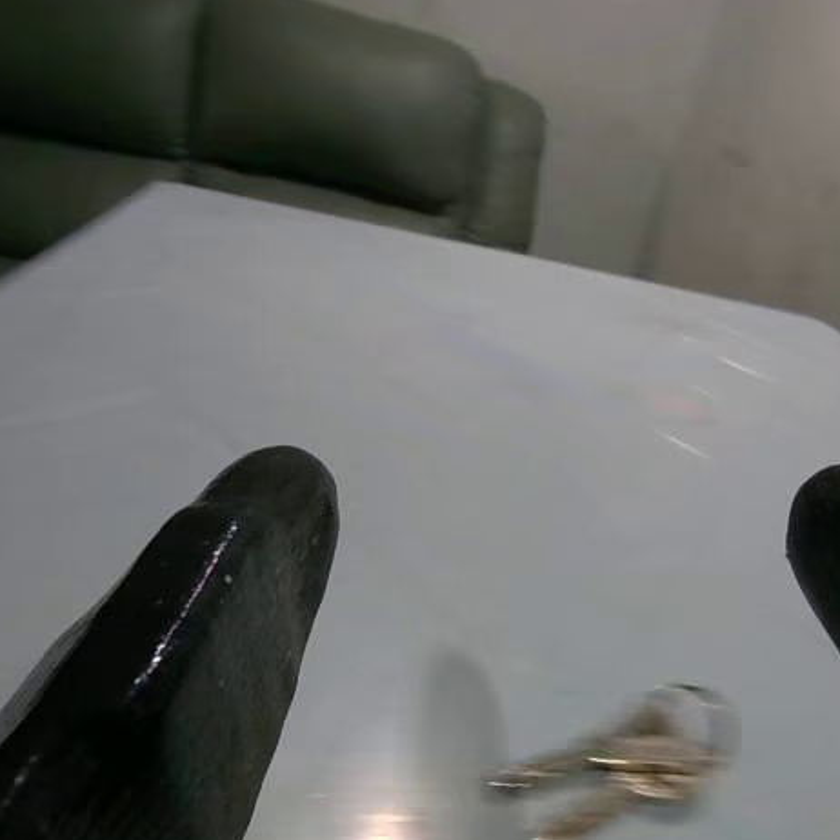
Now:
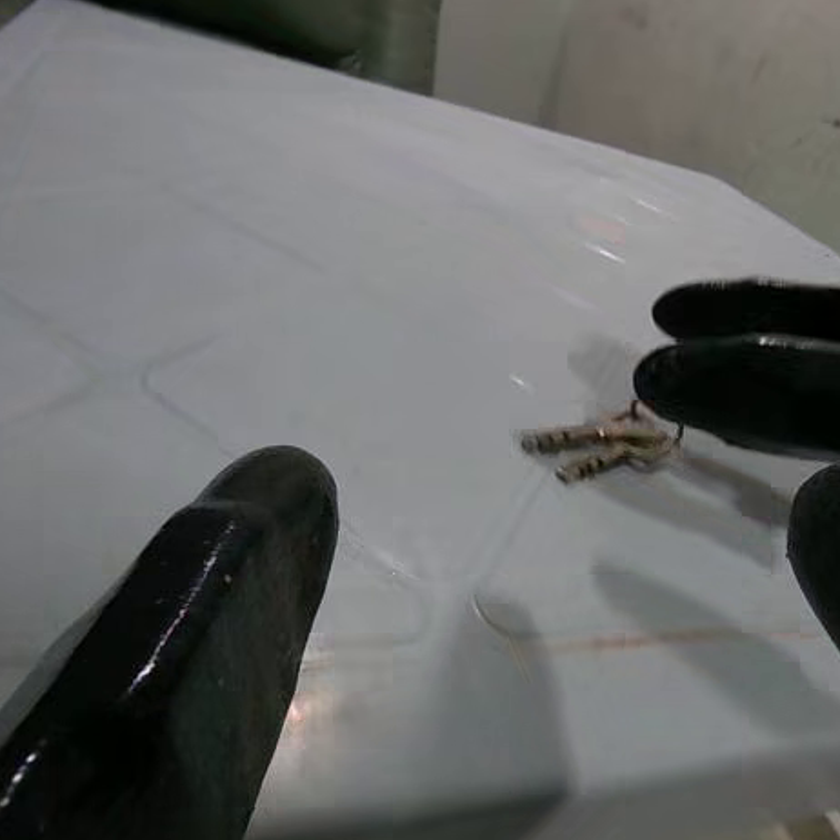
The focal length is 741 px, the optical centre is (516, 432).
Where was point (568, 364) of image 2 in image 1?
[592, 627]
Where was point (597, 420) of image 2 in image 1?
[613, 729]
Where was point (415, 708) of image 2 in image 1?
out of view
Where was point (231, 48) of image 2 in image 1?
[320, 216]
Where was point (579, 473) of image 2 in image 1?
[567, 834]
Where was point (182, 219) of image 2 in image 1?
[177, 440]
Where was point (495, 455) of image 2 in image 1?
[453, 811]
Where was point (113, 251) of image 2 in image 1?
[73, 497]
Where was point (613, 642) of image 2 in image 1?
out of view
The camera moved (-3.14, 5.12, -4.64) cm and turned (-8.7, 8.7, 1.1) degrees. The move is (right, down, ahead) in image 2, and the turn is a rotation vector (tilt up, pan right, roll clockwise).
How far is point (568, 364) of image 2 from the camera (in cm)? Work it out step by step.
In image 1: (592, 627)
Lens distortion: small
With the camera's turn undone = (592, 627) rotated by (8.7, -8.7, -1.1) degrees = (481, 509)
Parallax in y = 509 - 364 = 145 px
Pixels from centre = 509 - 432 = 77 px
Depth = (focal length * move down - pixels from centre * move ahead) / parallax = (741 * 5.12 - 77 * (-4.64)) / 145 = (3793.92 - (-357.28)) / 145 = 4151.2 / 145 = 28.6 cm
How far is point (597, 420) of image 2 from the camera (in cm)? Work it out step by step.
In image 1: (613, 729)
Lens distortion: small
With the camera's turn undone = (613, 729) rotated by (8.7, -8.7, -1.1) degrees = (502, 602)
Parallax in y = 602 - 420 = 182 px
Pixels from centre = 602 - 432 = 170 px
Depth = (focal length * move down - pixels from centre * move ahead) / parallax = (741 * 5.12 - 170 * (-4.64)) / 182 = (3793.92 - (-788.8)) / 182 = 4582.72 / 182 = 25.2 cm
